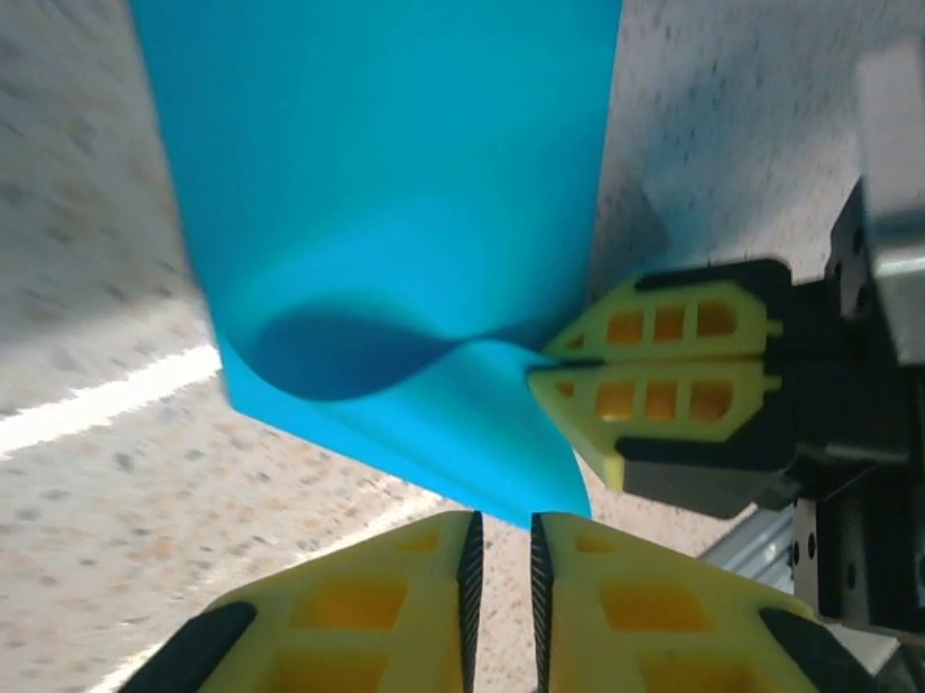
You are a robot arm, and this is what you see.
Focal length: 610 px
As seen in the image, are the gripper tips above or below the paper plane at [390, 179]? The gripper tips appear below the paper plane at [390, 179] in the image.
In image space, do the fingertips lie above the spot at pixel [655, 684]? Yes.
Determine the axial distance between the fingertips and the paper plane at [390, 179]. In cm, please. 6.0 cm in the pointing direction.
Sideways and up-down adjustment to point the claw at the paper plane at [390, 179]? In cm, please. Go 2.5 cm left and 4.1 cm up.
